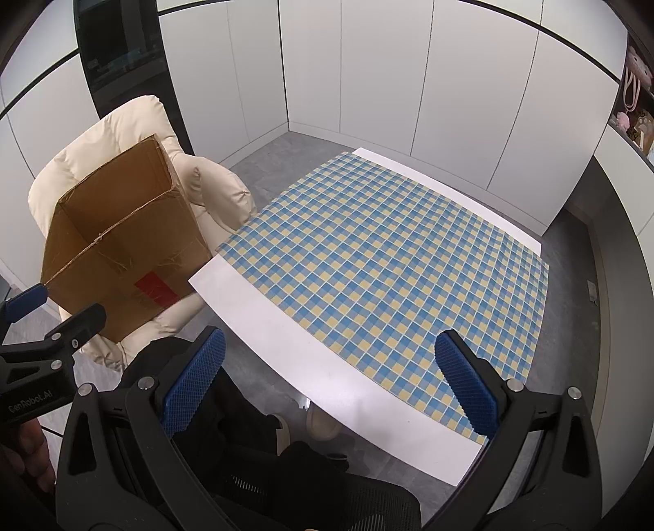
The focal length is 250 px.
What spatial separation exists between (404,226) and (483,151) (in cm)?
95.1

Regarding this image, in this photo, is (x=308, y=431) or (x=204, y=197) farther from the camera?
(x=308, y=431)

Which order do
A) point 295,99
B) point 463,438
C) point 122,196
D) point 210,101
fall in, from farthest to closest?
point 295,99 > point 210,101 > point 122,196 > point 463,438

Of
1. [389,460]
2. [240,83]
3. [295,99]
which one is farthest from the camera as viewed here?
[295,99]

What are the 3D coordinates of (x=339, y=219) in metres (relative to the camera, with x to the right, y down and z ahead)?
(0.022, -0.073, 0.484)

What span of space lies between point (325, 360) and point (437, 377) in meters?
0.164

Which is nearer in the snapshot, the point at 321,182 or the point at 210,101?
the point at 321,182

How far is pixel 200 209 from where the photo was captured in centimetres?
57.9

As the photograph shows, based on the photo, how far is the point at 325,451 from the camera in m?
0.592

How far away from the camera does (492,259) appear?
424 millimetres

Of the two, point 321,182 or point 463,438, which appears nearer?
point 463,438

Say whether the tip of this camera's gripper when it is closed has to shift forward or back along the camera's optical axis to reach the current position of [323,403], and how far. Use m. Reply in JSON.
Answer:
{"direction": "forward", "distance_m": 0.165}

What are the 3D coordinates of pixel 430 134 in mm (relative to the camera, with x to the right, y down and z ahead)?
(537, -649, 1129)

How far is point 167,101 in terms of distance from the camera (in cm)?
81.8

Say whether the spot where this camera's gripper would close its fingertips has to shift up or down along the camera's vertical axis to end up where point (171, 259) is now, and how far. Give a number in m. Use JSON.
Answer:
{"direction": "up", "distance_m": 0.033}

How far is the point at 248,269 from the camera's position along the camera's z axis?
16.51 inches

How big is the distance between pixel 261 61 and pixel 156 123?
0.994 m

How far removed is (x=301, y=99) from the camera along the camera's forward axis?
140.7cm

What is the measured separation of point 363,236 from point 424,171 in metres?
1.091

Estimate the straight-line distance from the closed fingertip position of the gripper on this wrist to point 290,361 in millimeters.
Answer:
234

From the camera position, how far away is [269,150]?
151.3 centimetres

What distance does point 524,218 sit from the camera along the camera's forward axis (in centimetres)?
108.6

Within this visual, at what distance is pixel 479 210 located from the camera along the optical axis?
0.507 meters

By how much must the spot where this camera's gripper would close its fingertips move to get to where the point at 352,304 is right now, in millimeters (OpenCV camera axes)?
(35, 35, 252)

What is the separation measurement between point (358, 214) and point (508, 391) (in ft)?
1.486

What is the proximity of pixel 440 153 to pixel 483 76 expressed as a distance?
51.0 cm

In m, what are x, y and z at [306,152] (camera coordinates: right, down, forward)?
(-0.138, -0.663, 1.480)
